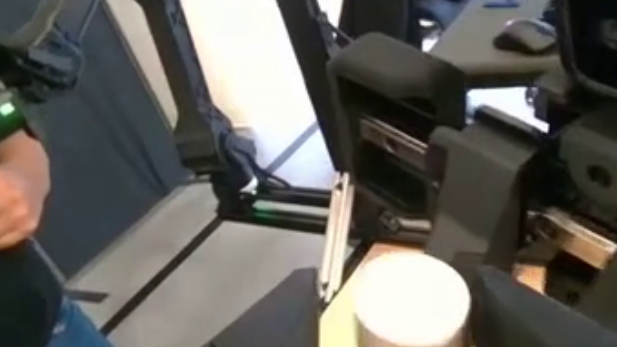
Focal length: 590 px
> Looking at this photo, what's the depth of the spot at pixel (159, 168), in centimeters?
271.6 cm.
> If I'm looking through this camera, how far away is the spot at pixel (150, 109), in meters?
2.665 m.
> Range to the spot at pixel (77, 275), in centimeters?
242.3 cm.
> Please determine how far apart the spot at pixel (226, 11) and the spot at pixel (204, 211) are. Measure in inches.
35.2 in.
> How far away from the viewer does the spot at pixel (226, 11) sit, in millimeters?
2670 mm.
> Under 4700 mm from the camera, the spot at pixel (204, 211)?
Yes.
